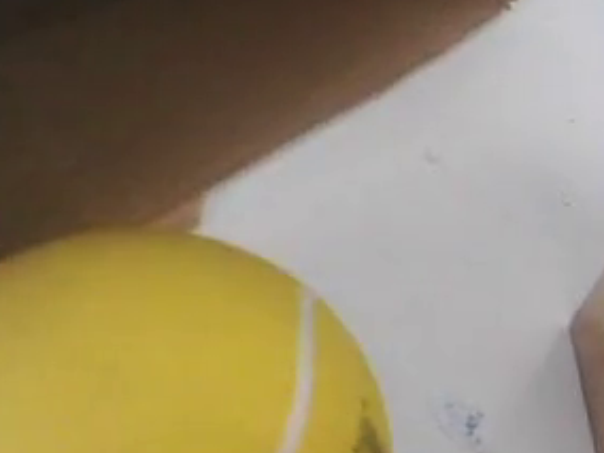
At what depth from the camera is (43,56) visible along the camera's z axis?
0.728ft

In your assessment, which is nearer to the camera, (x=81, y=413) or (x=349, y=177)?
(x=81, y=413)

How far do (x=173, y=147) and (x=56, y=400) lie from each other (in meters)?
0.112

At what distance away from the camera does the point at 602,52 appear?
0.296 m

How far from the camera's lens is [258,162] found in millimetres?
219

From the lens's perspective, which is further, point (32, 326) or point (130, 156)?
point (130, 156)

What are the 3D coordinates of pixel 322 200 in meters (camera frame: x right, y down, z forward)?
(0.004, -0.005, 0.216)

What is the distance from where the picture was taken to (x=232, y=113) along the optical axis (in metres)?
0.225

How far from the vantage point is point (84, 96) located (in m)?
0.215

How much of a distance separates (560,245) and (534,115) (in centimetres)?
4.9

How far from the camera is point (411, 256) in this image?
211mm

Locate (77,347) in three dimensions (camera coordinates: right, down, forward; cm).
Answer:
(-2.2, 1.2, 10.7)

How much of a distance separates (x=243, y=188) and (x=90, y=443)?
0.381 ft

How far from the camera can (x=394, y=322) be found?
19.6cm

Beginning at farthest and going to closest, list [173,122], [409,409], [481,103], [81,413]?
[481,103] > [173,122] > [409,409] > [81,413]

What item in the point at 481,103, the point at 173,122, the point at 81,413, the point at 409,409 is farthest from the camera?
the point at 481,103

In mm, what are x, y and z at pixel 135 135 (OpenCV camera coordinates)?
(-32, -18, 211)

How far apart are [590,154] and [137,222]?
0.391 feet

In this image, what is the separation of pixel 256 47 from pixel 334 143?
0.031 meters

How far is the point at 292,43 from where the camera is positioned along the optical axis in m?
0.249

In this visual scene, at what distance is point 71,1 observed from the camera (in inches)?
9.40

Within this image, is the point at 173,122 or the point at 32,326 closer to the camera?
the point at 32,326

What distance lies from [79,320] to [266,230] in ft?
0.323
